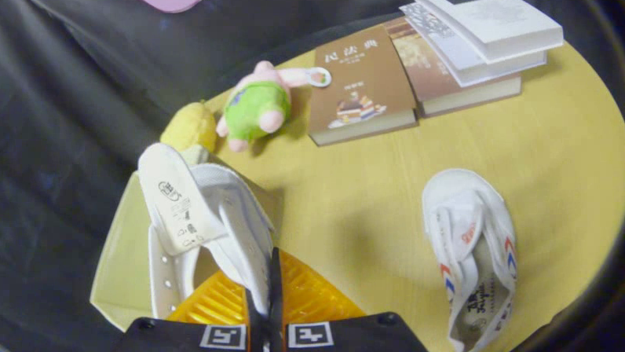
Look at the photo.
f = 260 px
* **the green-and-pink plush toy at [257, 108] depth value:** 0.397 meters
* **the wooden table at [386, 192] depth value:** 0.317 meters
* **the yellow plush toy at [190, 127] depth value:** 0.533 meters
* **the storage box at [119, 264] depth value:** 0.302 meters
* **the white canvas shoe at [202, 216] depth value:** 0.111 meters
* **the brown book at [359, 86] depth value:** 0.382 meters
